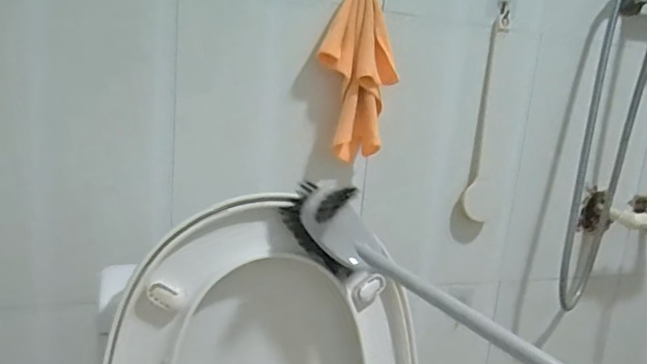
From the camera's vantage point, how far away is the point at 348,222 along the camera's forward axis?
56.2cm

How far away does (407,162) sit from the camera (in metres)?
0.92

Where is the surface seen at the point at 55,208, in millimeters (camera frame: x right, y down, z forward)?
(-363, 36, 761)

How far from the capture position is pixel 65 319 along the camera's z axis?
0.78 m

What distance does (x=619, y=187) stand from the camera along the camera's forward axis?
1.01 m

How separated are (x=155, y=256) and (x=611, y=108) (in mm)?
853

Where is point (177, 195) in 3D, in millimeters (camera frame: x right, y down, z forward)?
(-208, 20, 799)

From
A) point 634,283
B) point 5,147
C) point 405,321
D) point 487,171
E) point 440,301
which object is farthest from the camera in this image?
point 634,283

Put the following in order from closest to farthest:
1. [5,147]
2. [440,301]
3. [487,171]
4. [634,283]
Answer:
[440,301] < [5,147] < [487,171] < [634,283]

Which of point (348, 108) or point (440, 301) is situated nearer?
point (440, 301)

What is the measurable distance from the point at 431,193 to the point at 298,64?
1.006 ft

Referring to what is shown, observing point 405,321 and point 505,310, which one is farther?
point 505,310

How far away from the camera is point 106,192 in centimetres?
77.6

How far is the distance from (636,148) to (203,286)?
2.816ft

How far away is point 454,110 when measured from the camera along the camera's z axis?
0.91m

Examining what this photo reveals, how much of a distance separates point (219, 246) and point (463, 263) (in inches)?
21.35

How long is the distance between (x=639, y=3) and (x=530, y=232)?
0.44 m

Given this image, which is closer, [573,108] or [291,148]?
[291,148]

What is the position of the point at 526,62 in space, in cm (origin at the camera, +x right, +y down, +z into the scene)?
(34.1, -20.0, 94.3)

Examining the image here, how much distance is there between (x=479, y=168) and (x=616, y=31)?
1.126 ft

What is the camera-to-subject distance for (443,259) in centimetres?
95.0

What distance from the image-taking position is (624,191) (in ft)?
3.34

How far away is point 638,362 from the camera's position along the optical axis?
43.65 inches
